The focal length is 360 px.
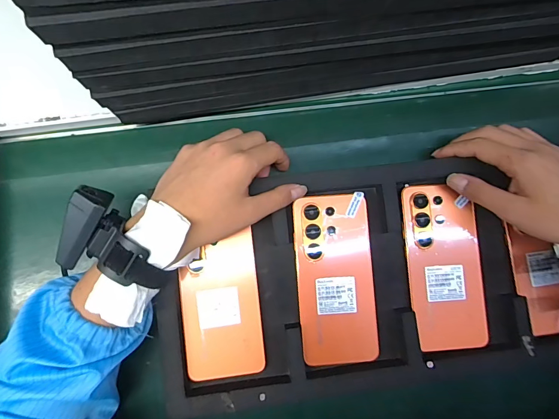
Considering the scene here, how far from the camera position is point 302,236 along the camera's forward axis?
374 mm

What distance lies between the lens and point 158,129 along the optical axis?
1.305 ft

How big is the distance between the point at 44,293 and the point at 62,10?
0.733 ft

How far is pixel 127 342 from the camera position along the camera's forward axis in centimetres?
31.4

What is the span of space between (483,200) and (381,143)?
0.390 ft

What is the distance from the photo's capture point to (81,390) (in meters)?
0.286

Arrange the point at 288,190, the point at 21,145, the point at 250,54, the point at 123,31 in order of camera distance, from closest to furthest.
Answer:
the point at 123,31 → the point at 250,54 → the point at 288,190 → the point at 21,145

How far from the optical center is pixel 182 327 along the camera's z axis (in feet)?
1.187

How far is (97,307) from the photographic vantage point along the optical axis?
293 millimetres

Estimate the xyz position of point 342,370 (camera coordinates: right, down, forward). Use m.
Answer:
(0.064, 0.162, 0.366)

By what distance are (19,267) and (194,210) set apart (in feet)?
0.712

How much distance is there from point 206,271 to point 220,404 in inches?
4.94

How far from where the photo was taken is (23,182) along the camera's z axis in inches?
15.16

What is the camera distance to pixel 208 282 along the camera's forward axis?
36.5cm

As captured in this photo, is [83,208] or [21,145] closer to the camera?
[83,208]

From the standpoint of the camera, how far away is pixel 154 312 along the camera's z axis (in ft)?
1.146

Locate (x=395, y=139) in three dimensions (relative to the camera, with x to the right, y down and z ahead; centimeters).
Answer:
(13.0, -7.9, 40.5)

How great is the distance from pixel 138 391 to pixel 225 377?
9.4cm

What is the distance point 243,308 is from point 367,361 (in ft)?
0.447

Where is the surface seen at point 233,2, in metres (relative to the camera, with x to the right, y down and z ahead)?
(-0.030, -0.135, 0.236)

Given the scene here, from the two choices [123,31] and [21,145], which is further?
[21,145]

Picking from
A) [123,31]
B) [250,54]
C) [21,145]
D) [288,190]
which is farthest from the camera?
[21,145]
